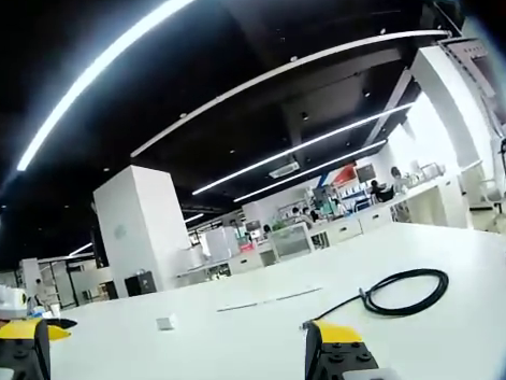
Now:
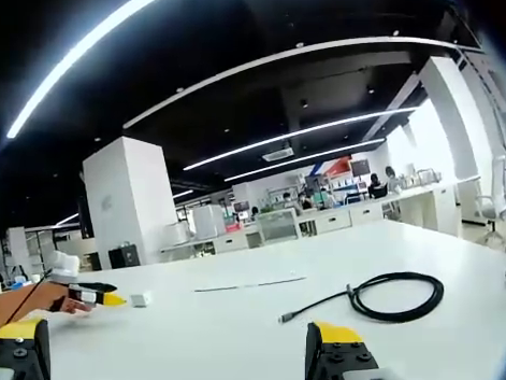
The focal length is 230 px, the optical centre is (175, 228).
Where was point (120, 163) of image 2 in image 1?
[131, 191]
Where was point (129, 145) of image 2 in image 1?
[138, 174]
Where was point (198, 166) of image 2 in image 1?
[206, 189]
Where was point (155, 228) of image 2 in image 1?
[169, 254]
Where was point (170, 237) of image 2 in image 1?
[184, 262]
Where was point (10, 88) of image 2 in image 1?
[17, 121]
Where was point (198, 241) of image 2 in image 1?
[213, 264]
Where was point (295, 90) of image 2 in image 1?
[295, 104]
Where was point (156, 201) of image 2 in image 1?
[168, 227]
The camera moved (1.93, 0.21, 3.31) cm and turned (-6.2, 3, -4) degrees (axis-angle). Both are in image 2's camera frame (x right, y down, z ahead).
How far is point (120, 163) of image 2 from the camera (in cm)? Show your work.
Match in image 1: (131, 191)
Lens distortion: small
With the camera's turn undone = (131, 191) rotated by (6.2, -3, 4) degrees = (121, 161)
Disparity in y = 161 - 163 = -2 px, too small to triangulate
Depth ≈ 318.4 cm
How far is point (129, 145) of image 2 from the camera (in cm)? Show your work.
Match in image 1: (138, 174)
Lens distortion: small
With the camera's turn undone = (138, 174) rotated by (6.2, -3, 4) degrees = (129, 143)
Disparity in y = 143 - 145 = -2 px, too small to triangulate
Depth ≈ 324.3 cm
